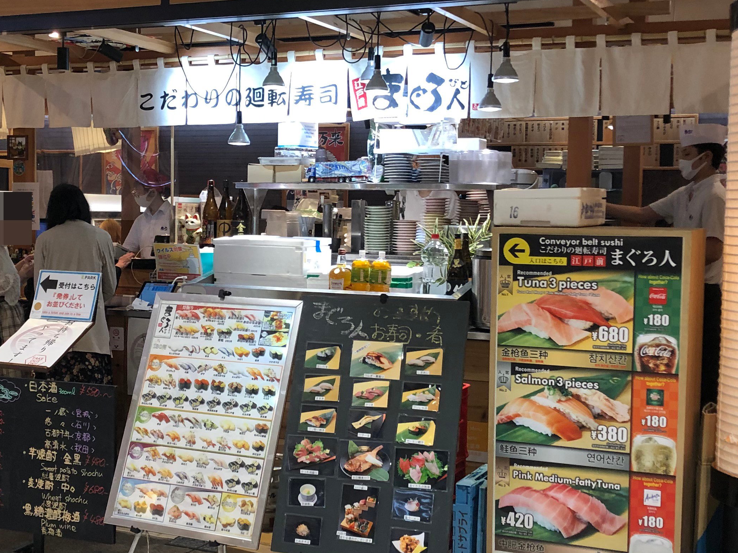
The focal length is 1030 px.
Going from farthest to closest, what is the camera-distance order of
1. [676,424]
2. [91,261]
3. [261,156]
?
[261,156] → [91,261] → [676,424]

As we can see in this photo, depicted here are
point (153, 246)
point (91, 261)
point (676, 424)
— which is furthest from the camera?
point (153, 246)

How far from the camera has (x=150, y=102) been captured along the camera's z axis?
294 inches

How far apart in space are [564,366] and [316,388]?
1.01 m

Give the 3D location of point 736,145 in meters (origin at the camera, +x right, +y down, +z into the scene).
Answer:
(1.34, -0.48, 3.91)

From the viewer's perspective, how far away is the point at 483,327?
5.66 metres

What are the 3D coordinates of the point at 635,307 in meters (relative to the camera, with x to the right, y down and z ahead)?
(1.04, 0.12, 4.11)

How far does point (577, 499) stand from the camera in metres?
4.17

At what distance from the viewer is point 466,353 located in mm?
5409

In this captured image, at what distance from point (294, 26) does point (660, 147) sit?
3.87m

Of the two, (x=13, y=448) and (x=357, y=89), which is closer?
(x=13, y=448)

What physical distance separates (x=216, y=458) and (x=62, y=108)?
14.0ft

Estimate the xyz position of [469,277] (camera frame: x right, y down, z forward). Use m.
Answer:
(0.60, 0.01, 6.30)

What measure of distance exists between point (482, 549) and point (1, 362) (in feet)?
7.82

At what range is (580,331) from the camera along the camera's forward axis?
4.18 meters

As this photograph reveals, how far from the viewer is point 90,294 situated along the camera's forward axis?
498 centimetres

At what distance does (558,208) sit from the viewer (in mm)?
4359

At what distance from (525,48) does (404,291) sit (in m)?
2.20

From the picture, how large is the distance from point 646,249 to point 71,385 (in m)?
2.58

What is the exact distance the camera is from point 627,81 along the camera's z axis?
21.2 ft

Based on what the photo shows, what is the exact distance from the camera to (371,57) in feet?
23.0

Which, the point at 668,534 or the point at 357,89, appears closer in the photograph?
the point at 668,534

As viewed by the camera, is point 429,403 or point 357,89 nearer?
point 429,403
